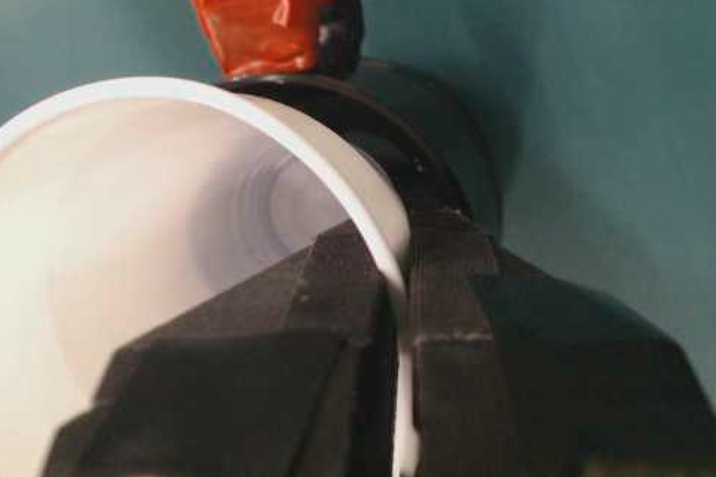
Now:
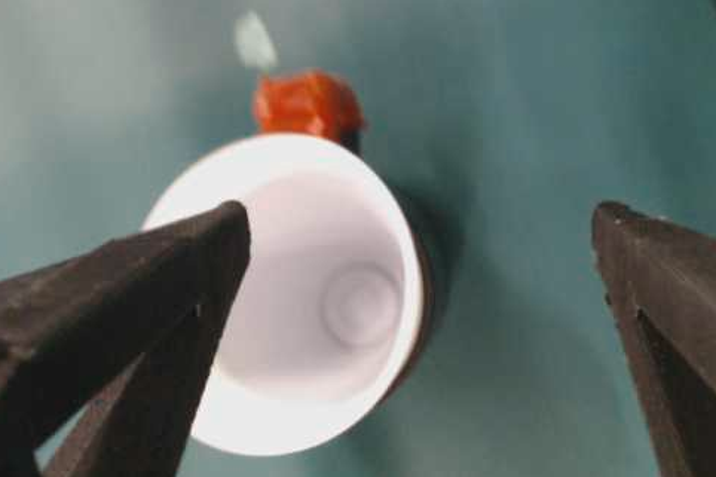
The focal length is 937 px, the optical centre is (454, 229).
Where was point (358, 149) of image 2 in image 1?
[358, 21]
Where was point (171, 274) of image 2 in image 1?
on the gripper
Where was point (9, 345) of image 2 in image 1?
on the gripper
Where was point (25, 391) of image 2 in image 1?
on the gripper
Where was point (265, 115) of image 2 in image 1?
out of view
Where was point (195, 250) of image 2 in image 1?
on the gripper
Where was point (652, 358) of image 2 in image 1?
on the gripper
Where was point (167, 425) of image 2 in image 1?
on the gripper
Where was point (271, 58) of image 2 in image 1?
out of view
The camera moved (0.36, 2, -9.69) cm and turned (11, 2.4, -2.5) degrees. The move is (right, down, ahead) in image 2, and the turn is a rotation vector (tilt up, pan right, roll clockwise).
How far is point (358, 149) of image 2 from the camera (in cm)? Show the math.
Same point in image 1: (358, 21)
Lens distortion: small
Without the rotation = (358, 21) rotated by (-11, -2.4, 2.5) degrees = (326, 199)
Disparity in y = 199 - 149 = 50 px
Pixels from centre = 199 - 229 = -30 px
Depth = (focal length * move down - pixels from centre * move ahead) / disparity = (937 * 2 - (-30) * (-9.69)) / 50 = (1874 - 290.7) / 50 = 1583.3 / 50 = 31.7 cm
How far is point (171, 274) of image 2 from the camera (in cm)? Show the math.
Same point in image 1: it moves with the camera, so can't triangulate
Depth ≈ 9.4 cm
